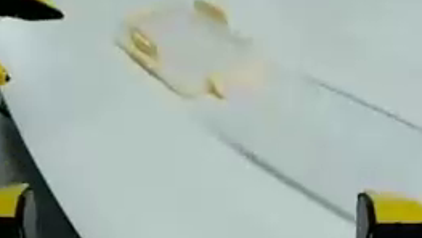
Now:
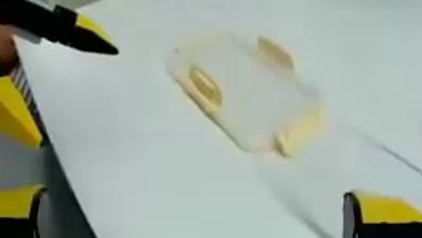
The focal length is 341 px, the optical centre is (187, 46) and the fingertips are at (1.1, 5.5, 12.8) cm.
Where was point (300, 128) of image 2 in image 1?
[235, 73]
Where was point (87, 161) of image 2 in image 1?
[46, 134]
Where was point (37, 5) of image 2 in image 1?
out of view
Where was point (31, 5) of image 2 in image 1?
out of view
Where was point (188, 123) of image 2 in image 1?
[130, 80]
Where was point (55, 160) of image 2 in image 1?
[15, 131]
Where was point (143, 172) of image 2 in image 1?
[89, 126]
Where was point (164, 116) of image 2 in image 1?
[109, 79]
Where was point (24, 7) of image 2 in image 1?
out of view
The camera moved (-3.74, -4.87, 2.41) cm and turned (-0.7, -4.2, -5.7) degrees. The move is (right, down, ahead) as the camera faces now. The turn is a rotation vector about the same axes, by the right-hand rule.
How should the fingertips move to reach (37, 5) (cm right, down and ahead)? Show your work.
Match in image 1: out of view, so can't triangulate
Depth ≈ 26.1 cm
Right of the camera ≈ -12.3 cm
Down from the camera ≈ -3.3 cm
From the fingertips = (right, down, depth) - fingertips = (-12.3, -3.3, 26.1) - (1.1, 5.5, 12.8) = (-13.4, -8.8, 13.3) cm
Would closing now pinch that exact spot? no
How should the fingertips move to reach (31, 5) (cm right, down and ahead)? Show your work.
Match in image 1: out of view, so can't triangulate
Depth ≈ 26.0 cm
Right of the camera ≈ -12.9 cm
Down from the camera ≈ -3.3 cm
From the fingertips = (right, down, depth) - fingertips = (-12.9, -3.3, 26.0) - (1.1, 5.5, 12.8) = (-14.0, -8.8, 13.2) cm
Would closing now pinch that exact spot? no
